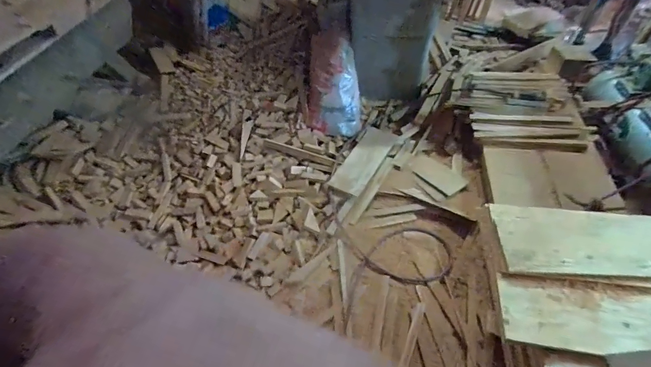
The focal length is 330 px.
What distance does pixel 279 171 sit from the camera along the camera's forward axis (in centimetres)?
170.8

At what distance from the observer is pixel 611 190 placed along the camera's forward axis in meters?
1.378

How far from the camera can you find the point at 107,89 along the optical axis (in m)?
1.860

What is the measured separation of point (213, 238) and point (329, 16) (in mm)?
1283

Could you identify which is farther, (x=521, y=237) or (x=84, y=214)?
(x=84, y=214)

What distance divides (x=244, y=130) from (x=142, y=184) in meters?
0.586

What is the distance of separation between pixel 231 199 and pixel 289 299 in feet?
1.858

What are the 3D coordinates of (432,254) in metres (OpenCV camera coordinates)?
(0.466, 0.311, 1.447)

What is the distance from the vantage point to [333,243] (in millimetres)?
1508

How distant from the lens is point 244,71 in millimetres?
2038

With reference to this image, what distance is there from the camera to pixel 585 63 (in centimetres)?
201.8

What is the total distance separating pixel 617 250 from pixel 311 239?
3.467 ft

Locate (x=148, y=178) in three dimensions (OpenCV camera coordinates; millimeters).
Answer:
(-918, -28, 1718)

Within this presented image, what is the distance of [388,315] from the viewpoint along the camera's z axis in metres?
1.310

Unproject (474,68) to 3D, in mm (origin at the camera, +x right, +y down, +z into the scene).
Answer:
(983, -759, 2187)

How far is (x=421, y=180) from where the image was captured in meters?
1.656

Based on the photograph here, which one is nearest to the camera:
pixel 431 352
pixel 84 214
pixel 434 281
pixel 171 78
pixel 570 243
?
pixel 570 243

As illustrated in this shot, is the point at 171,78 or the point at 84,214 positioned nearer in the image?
the point at 84,214

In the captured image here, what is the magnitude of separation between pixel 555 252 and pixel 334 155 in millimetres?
1055

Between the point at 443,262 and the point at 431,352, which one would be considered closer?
the point at 431,352

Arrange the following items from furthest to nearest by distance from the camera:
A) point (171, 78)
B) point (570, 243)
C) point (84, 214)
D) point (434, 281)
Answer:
point (171, 78) > point (84, 214) > point (434, 281) > point (570, 243)

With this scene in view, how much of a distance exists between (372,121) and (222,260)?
1.113 m

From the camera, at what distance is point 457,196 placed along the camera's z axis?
1548mm
